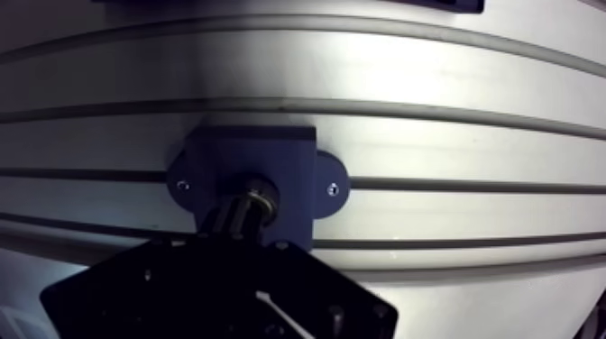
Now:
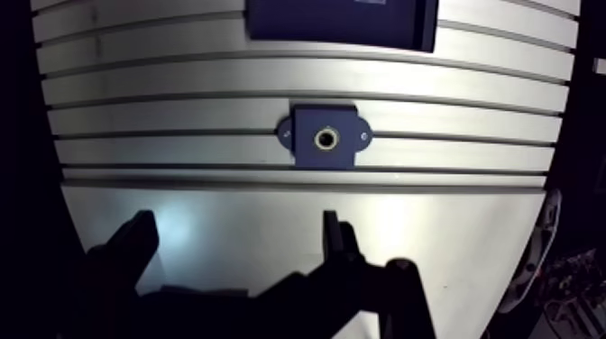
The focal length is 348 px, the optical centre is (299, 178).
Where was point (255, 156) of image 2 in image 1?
[142, 217]
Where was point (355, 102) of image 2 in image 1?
[315, 120]
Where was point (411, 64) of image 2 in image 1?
[430, 43]
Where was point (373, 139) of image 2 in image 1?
[352, 192]
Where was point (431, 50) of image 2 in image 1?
[478, 7]
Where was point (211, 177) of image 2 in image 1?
[89, 242]
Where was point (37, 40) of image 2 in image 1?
out of view
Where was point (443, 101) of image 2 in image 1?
[487, 119]
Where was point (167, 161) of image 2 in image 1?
[32, 214]
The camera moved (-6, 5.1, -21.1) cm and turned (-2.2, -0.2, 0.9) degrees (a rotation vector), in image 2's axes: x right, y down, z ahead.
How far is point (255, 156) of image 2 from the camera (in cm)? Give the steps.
In image 1: (142, 217)
Lens distortion: too large to triangulate
Estimated depth ≈ 45.6 cm
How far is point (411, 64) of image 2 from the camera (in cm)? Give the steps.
In image 1: (430, 43)
Lens distortion: too large to triangulate
Estimated depth ≈ 39.2 cm
